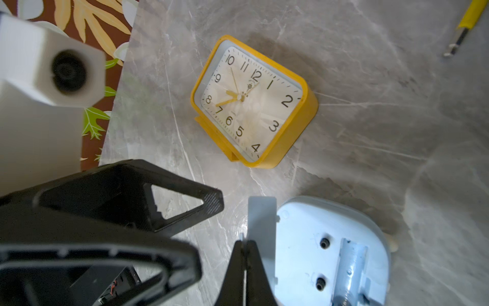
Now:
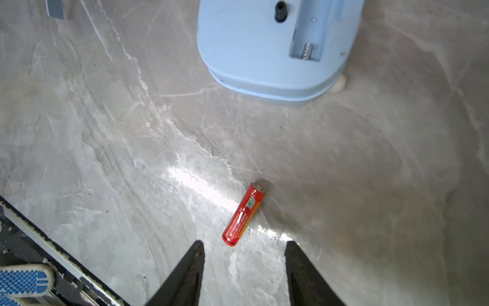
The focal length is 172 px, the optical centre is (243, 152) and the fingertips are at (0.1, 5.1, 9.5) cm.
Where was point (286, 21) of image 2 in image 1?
[323, 291]
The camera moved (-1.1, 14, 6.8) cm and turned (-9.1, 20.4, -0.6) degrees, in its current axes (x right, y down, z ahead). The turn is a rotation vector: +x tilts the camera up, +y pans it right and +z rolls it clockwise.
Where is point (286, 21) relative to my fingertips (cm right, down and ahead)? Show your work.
Same point in image 1: (323, 291)
Lens distortion: small, but non-square pixels can throw off triangulation
Depth by eye ≈ 9.1 cm
Right of the camera ≈ 2.3 cm
Down from the camera ≈ -6.4 cm
Offset = (right, down, depth) - fingertips = (2.3, -6.4, 9.1) - (0.1, 5.1, 9.5) = (2.2, -11.5, -0.4) cm
Is that point where the fingertips would close? no
